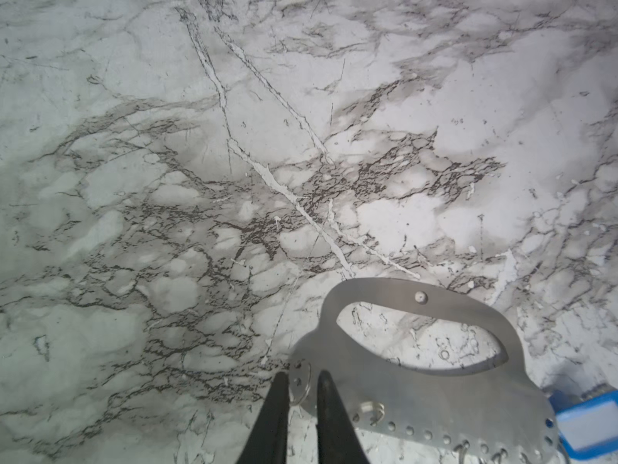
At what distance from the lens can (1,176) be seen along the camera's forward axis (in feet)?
0.61

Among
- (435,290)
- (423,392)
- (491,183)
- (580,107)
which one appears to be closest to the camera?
(423,392)

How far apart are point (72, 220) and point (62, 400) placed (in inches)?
4.21

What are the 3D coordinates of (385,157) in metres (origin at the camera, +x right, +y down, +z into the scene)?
(0.060, -0.054, 0.206)

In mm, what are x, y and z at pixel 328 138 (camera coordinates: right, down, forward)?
(16, -69, 209)

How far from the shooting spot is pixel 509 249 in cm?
18.7

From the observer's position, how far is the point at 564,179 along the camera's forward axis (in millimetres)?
208

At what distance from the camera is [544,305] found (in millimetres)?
176

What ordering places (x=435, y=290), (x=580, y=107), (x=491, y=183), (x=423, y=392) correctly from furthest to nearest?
(x=580, y=107) > (x=491, y=183) > (x=435, y=290) > (x=423, y=392)

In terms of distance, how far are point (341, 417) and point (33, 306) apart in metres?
0.20

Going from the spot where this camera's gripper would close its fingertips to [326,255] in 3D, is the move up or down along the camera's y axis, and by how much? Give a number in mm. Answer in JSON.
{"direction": "up", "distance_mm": 38}

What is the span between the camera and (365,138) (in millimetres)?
211

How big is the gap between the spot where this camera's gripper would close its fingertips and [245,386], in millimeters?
75

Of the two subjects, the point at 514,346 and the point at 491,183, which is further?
the point at 491,183

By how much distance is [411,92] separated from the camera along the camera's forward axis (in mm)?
229

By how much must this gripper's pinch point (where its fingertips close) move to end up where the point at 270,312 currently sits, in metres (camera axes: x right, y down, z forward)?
(-0.021, -0.005, 0.072)

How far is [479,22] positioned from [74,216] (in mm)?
385

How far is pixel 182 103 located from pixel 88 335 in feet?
0.56

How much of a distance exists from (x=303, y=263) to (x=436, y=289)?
89mm

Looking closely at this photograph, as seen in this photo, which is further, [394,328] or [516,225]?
[516,225]

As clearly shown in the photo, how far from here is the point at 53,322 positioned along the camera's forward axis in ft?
0.51

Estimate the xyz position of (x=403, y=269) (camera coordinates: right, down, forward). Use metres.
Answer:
(0.064, 0.024, 0.179)

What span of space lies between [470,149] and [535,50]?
133mm

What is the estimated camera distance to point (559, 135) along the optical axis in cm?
22.2

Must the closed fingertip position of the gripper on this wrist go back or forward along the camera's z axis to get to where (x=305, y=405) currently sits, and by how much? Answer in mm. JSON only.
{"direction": "forward", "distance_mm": 54}

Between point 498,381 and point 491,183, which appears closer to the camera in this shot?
point 498,381

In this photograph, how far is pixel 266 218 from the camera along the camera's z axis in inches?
7.28
